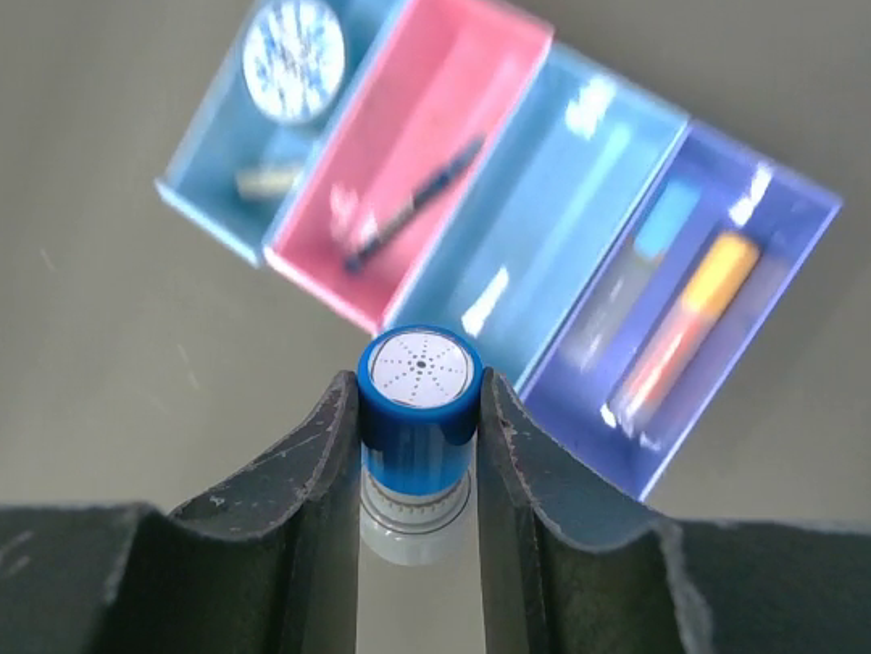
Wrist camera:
Please identify which of the small blue cylinder and the marker seen at column 729, row 259 is nearest the camera.
A: the marker
B: the small blue cylinder

B: the small blue cylinder

I'd like the real length of the marker seen at column 729, row 259, please.
A: 515 mm
B: 122 mm
C: 250 mm

B: 122 mm

What's the grasp width for the marker seen at column 729, row 259?
A: 35 mm
B: 23 mm

B: 23 mm

